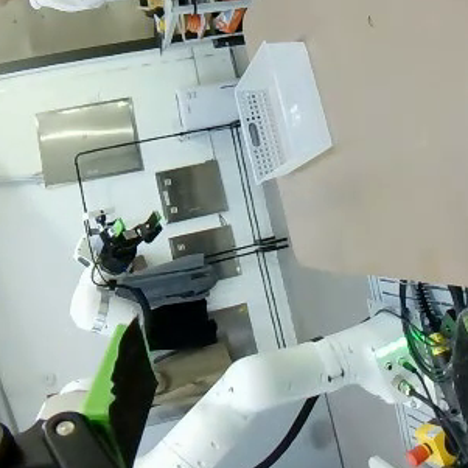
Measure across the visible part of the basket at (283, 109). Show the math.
Physical size ~ 24.3 cm
Edges: (263, 46), (295, 169)
Size in pixels = sqrt((295 - 263)**2 + (169 - 46)**2) = 127 px
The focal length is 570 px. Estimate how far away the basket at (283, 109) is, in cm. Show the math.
Depth = focal length * physical size / size in pixels = 570 * 24.3 / 127 = 109.1 cm
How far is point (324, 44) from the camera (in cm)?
89.1
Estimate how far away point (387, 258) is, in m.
0.828
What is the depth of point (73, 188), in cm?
403.1
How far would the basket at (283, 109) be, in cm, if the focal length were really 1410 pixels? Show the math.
Depth = focal length * physical size / size in pixels = 1410 * 24.3 / 127 = 269.8 cm
